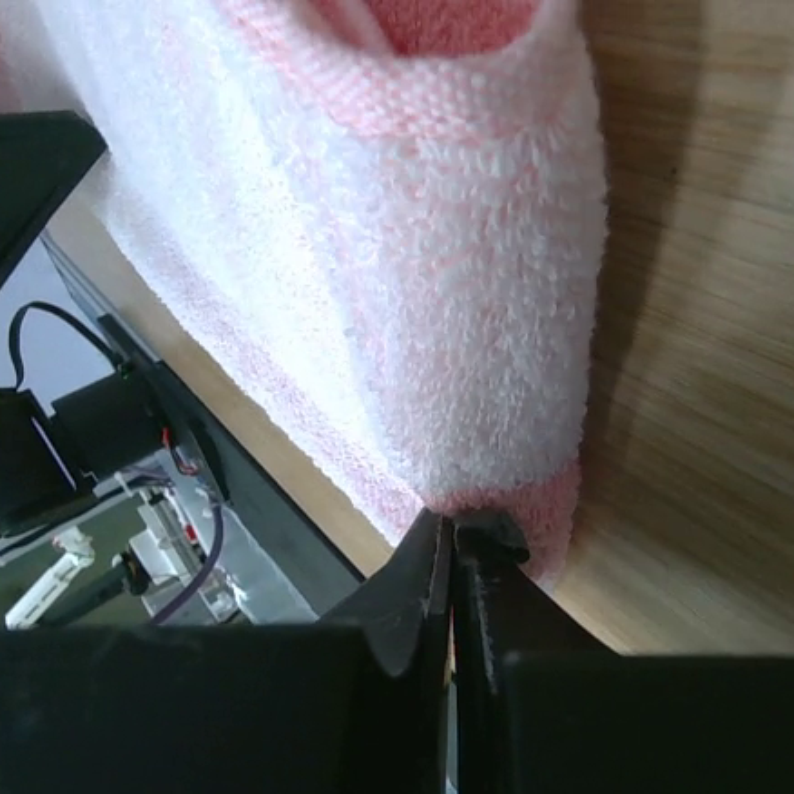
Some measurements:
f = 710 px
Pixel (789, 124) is 0.000 meters above the work surface.
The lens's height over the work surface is 0.064 meters.
